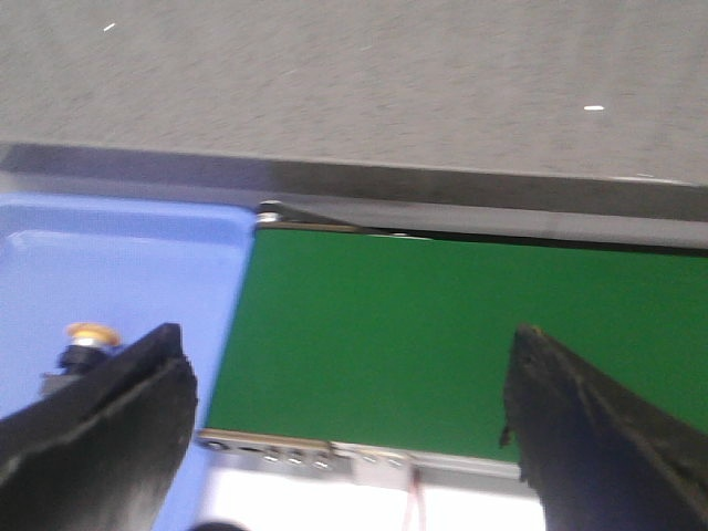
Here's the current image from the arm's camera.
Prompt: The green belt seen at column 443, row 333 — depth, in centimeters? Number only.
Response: 34.4

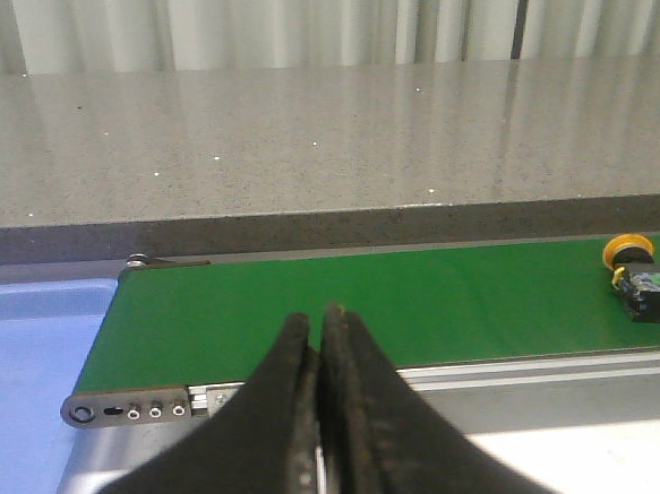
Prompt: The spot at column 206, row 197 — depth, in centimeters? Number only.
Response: 56.3

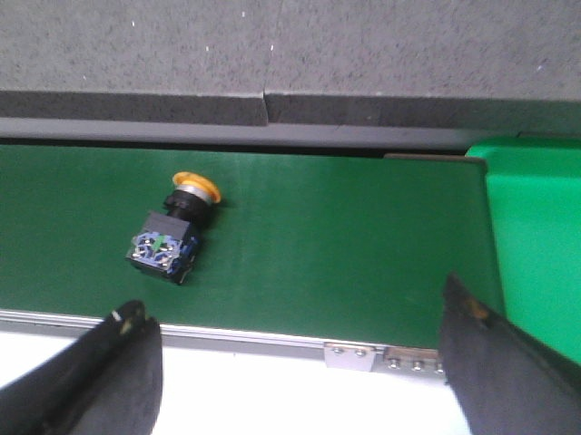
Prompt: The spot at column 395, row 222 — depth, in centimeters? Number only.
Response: 32.8

